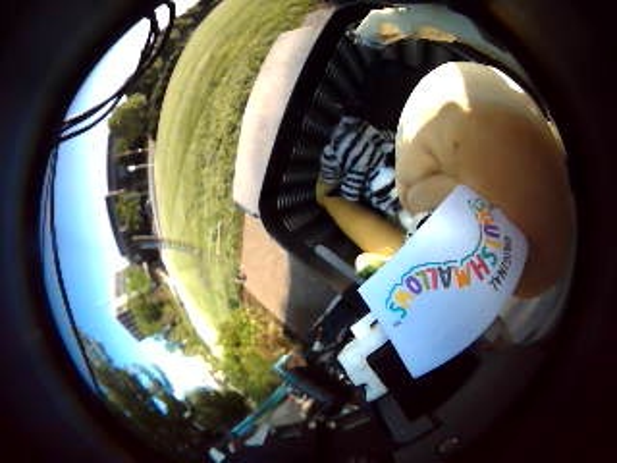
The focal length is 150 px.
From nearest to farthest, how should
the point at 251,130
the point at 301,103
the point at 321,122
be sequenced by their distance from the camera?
1. the point at 301,103
2. the point at 321,122
3. the point at 251,130

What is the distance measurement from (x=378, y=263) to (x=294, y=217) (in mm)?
149

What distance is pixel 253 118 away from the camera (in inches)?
12.90

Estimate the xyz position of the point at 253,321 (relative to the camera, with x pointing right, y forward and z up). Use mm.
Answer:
(-739, 1711, -1269)

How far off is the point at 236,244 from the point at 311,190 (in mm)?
1611

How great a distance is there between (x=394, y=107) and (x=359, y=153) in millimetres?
134

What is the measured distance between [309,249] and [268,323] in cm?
205.8

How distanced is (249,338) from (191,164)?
2.788 m

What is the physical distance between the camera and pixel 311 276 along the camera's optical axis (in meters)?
1.107

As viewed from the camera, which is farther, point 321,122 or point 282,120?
point 321,122

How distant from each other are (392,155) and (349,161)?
0.051 meters

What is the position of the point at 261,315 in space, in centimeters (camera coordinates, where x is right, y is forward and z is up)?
(-65.0, 180.2, -122.0)

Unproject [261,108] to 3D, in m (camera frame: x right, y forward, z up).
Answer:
(-0.122, 0.306, 0.312)

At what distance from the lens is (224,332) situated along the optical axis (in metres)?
1.461

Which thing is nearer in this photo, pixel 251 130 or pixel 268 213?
pixel 268 213

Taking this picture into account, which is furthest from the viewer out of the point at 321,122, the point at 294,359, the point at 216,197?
the point at 216,197

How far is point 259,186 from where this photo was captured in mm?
387

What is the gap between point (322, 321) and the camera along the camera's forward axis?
2.291 ft

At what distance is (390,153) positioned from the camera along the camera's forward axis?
145 mm

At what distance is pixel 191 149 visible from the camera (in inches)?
72.19

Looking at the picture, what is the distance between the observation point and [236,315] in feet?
5.639

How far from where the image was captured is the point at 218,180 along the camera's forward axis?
1469 millimetres

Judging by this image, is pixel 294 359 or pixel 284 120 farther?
pixel 294 359
